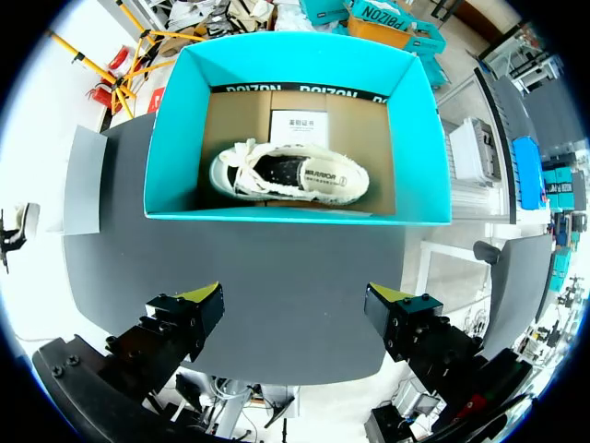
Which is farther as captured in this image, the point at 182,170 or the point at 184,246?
the point at 184,246

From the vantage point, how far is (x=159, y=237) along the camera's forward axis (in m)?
0.346

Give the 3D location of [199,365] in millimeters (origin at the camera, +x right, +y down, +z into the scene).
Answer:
(-251, 381, 352)

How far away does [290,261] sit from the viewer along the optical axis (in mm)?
350

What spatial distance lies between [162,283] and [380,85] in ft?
2.044

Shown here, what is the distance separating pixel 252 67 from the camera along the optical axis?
27.0cm

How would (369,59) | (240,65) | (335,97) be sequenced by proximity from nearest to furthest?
1. (369,59)
2. (240,65)
3. (335,97)

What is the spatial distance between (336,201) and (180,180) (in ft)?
0.835

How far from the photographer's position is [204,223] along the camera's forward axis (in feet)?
1.138

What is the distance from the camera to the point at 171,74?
189 millimetres

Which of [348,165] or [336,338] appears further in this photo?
[336,338]

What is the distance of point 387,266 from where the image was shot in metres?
0.353

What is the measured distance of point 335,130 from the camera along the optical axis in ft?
1.134

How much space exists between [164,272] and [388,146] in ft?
1.797

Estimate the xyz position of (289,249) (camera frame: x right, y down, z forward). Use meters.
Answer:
(-0.013, 0.055, 0.350)

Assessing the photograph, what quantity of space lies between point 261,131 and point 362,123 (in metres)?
0.204

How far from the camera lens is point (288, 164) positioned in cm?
27.1

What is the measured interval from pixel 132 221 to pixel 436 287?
2.763 feet

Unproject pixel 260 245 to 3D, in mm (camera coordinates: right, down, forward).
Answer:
(-65, 48, 349)

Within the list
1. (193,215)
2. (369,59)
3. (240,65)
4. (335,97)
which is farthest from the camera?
(335,97)

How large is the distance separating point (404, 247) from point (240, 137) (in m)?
0.397

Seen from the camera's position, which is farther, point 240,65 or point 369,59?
point 240,65

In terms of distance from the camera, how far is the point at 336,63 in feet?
0.828
